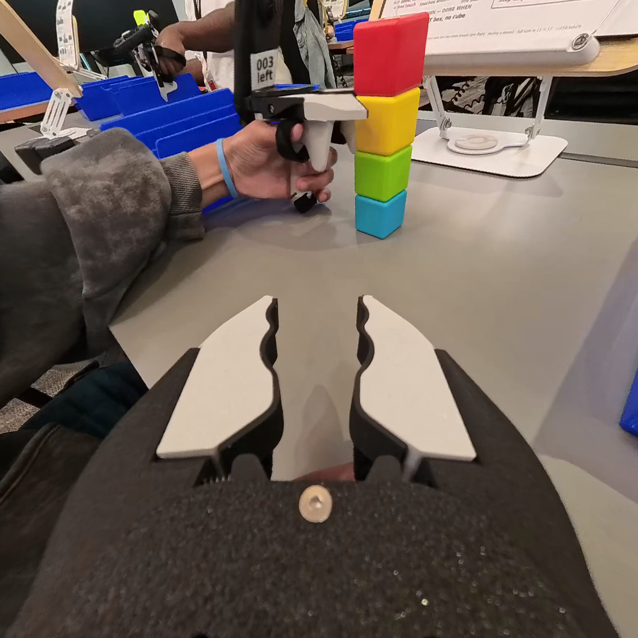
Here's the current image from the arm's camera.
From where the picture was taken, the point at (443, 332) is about 21.2 centimetres away.
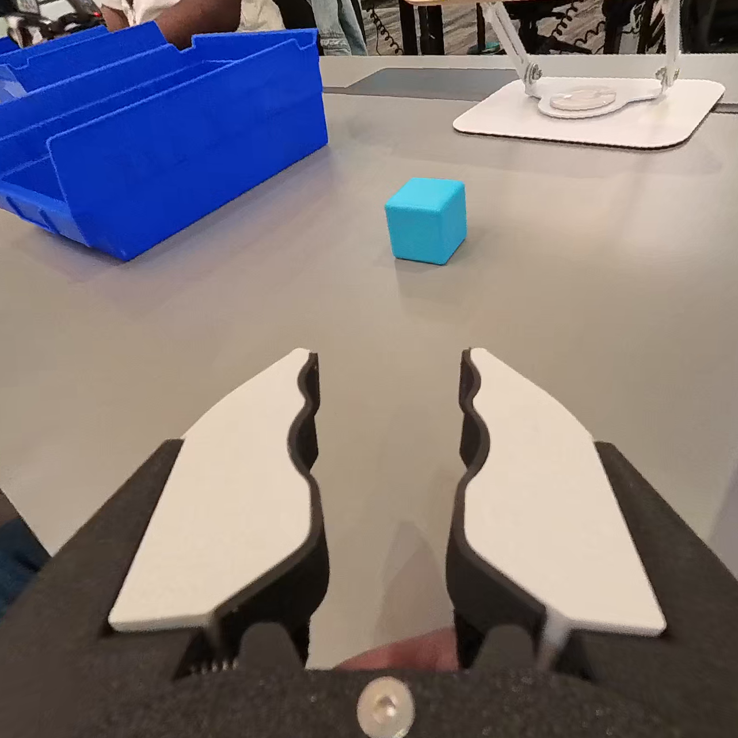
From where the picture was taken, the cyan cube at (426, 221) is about 30.0 centimetres away.
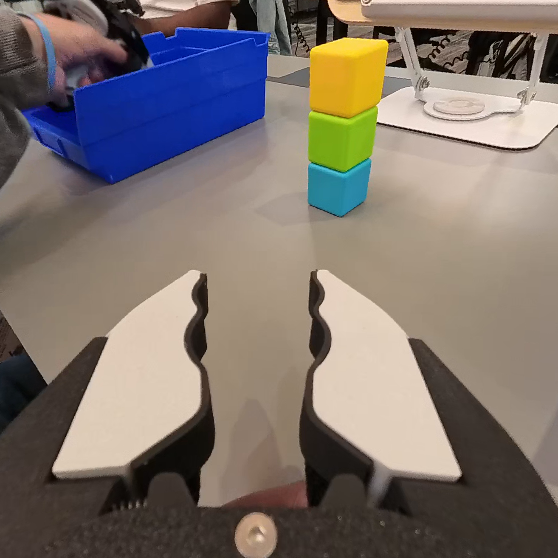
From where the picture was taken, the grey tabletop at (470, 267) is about 26.6 centimetres away.
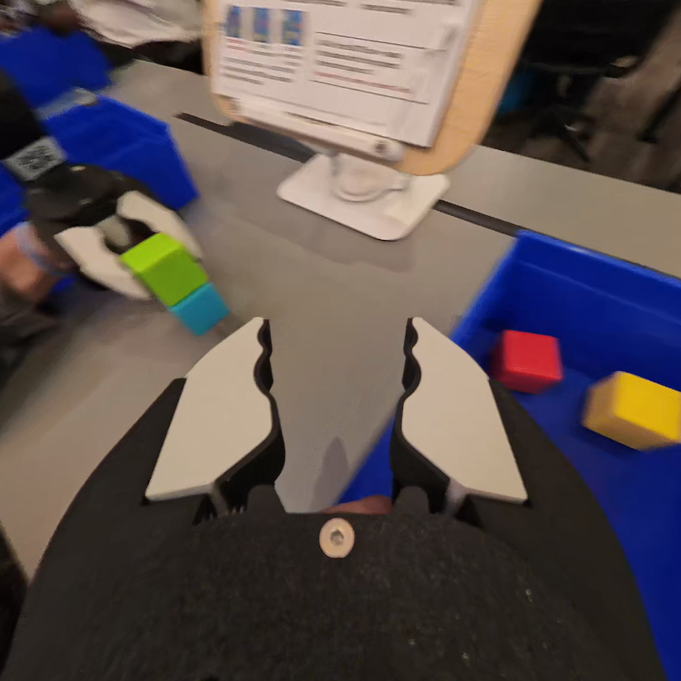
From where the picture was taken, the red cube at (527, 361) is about 24.0 centimetres away.
